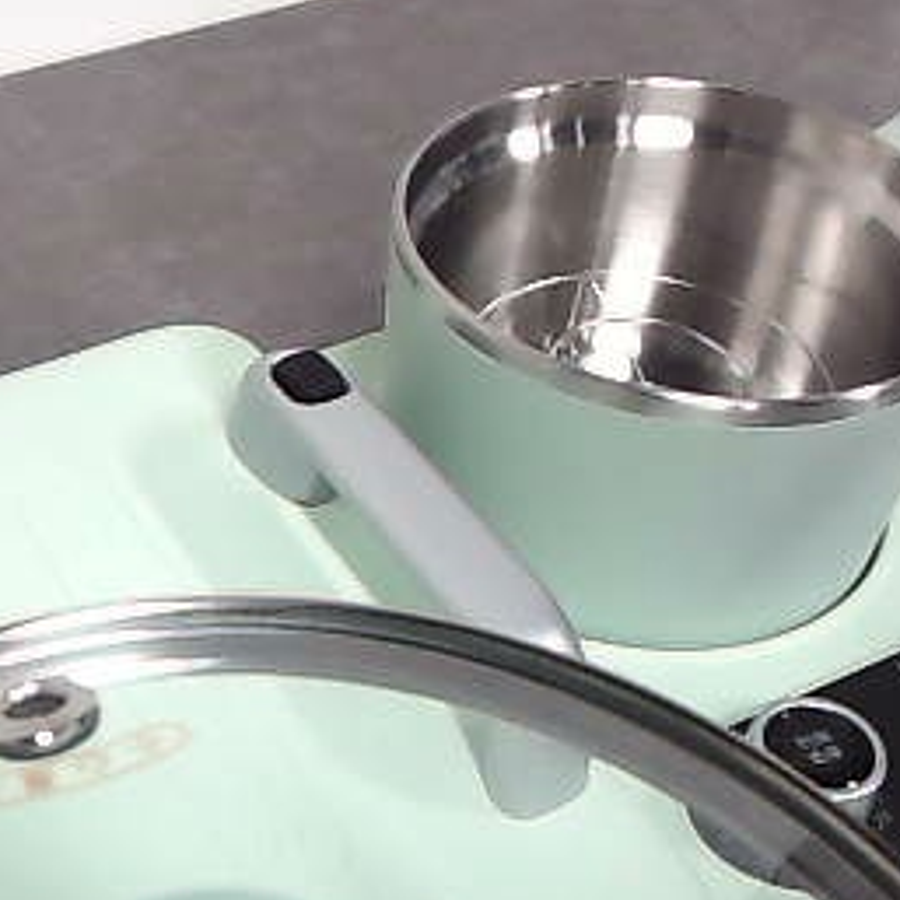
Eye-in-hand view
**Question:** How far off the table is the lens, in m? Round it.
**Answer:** 0.38 m

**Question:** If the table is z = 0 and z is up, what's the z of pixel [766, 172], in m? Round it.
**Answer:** 0.12 m

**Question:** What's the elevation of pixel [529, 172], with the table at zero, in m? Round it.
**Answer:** 0.12 m

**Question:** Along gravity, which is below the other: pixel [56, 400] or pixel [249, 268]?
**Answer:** Pixel [249, 268]

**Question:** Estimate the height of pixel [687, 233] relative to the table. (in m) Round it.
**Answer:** 0.10 m

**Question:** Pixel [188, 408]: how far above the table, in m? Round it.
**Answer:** 0.09 m

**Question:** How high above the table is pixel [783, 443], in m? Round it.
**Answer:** 0.13 m

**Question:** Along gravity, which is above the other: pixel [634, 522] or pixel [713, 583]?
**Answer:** Pixel [634, 522]

